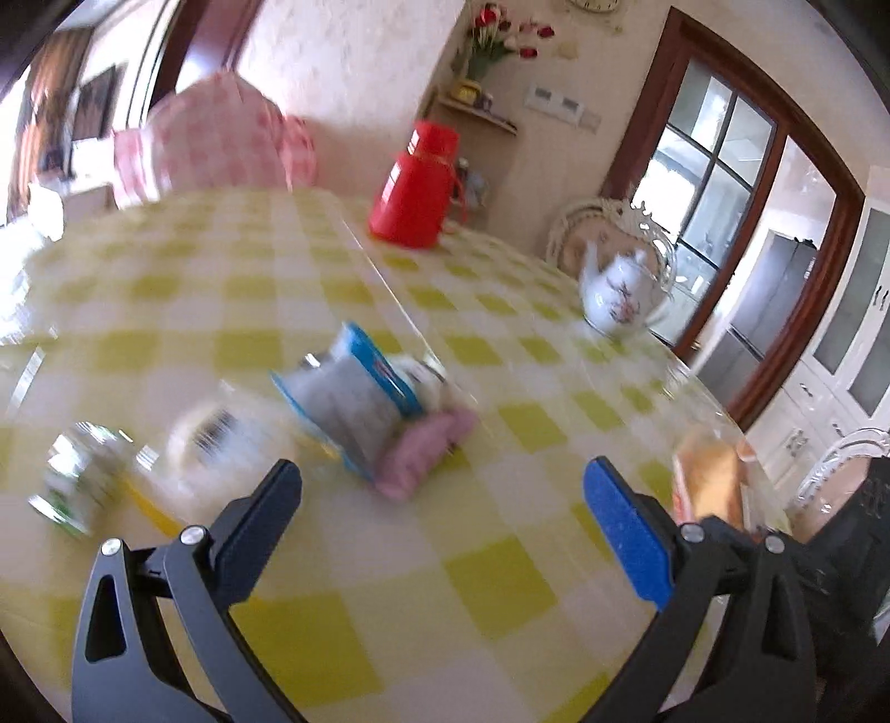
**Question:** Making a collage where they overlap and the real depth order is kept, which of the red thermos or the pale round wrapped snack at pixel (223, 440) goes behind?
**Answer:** The red thermos

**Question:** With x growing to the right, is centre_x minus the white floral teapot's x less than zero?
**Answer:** Yes

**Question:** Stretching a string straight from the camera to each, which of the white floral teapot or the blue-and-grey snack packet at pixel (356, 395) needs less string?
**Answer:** The blue-and-grey snack packet

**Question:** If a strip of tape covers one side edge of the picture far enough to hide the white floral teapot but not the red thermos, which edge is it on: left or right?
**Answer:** Right

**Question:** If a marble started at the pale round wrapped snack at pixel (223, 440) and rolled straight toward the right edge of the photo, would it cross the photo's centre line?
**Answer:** Yes

